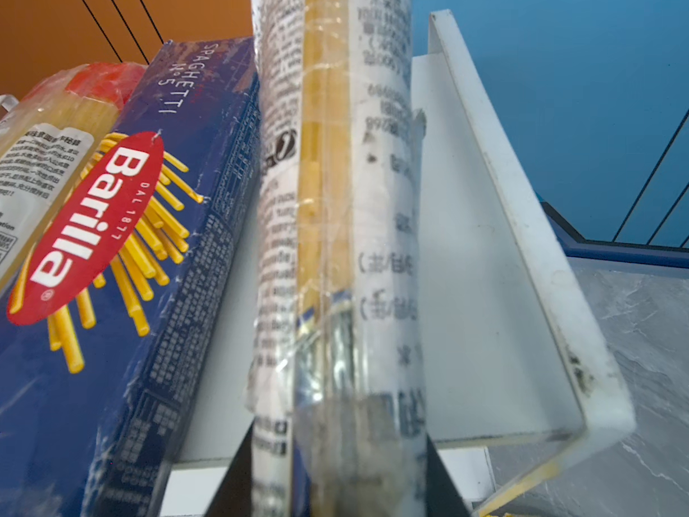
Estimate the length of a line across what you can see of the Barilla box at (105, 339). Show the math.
Real size ≈ 6.3 cm
Edge pixels: (17, 281), (194, 398)
Size in the image = √((194 − 17)² + (398 − 281)²) = 212 px
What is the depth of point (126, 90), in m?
0.225
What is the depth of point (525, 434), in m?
0.109
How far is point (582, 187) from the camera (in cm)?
43.7
